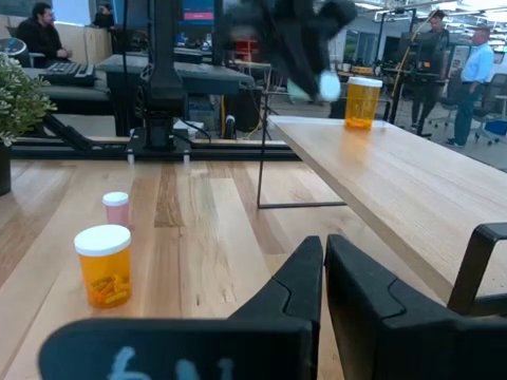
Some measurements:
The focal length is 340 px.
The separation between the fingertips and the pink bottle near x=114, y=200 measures thirty-five centimetres.
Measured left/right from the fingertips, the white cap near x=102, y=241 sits eighteen centimetres to the left.
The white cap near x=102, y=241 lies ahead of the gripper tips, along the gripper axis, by seventeen centimetres.
